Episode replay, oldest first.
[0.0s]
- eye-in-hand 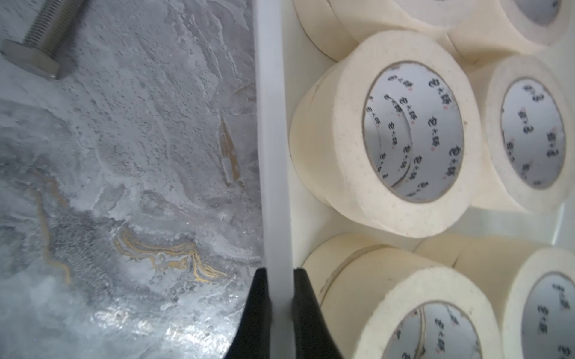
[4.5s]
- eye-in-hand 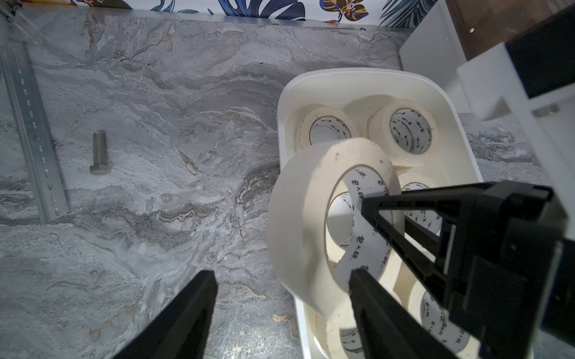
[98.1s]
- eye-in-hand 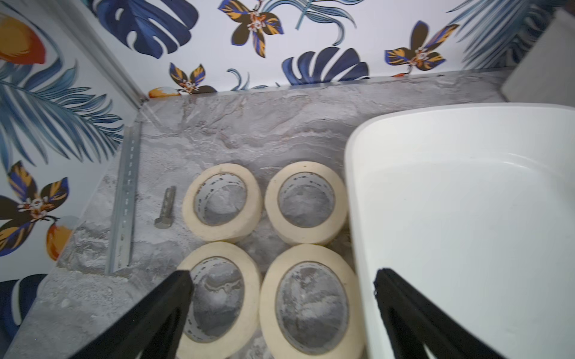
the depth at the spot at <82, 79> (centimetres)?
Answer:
40 cm
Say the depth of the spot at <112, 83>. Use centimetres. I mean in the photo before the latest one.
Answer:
36 cm
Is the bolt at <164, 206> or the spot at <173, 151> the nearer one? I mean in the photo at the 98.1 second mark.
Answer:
the bolt at <164, 206>
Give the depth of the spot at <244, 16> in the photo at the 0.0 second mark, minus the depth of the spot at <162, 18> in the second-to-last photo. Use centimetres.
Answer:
-24 cm
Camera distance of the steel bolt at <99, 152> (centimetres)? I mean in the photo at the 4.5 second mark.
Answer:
31 cm
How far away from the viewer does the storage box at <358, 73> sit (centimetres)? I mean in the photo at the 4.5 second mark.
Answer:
35 cm
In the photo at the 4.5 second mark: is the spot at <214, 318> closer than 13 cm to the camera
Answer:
no
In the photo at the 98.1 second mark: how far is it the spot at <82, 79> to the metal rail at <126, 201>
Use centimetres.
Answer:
26 cm
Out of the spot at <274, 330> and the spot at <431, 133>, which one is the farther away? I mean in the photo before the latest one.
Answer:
the spot at <431, 133>
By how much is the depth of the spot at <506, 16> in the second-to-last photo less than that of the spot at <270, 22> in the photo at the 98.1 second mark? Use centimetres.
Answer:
12 cm
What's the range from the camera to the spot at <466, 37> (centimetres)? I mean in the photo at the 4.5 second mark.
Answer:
33 cm
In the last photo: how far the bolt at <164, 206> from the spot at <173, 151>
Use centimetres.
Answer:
12 cm
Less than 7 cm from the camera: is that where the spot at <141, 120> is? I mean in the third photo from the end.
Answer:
no
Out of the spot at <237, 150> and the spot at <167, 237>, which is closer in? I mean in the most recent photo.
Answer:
the spot at <167, 237>
